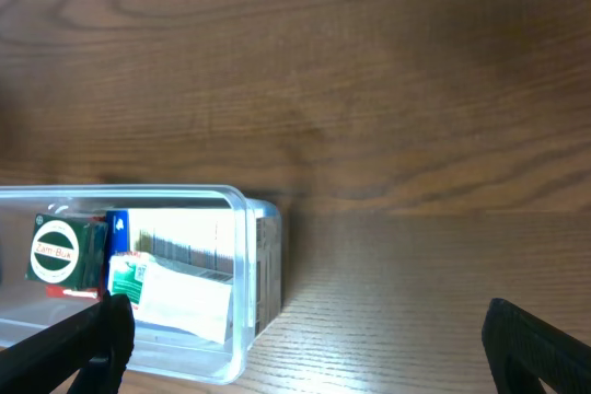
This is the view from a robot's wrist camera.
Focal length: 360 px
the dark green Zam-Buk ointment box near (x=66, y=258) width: 6.7 centimetres
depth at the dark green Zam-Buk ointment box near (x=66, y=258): 31.7 centimetres
